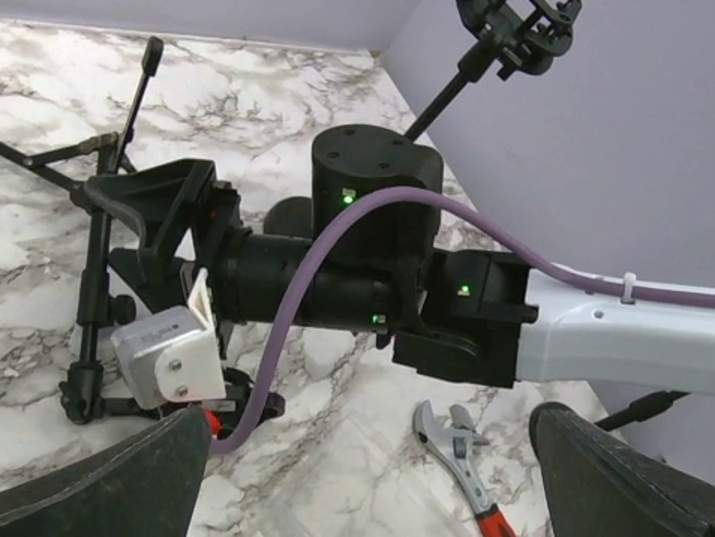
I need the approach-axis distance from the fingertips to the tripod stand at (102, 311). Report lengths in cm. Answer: 19.7 centimeters.
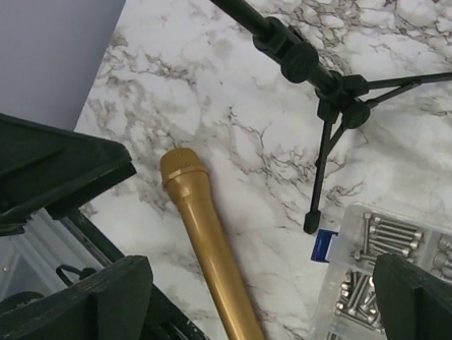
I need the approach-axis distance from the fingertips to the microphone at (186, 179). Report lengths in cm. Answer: 19.8 centimeters.
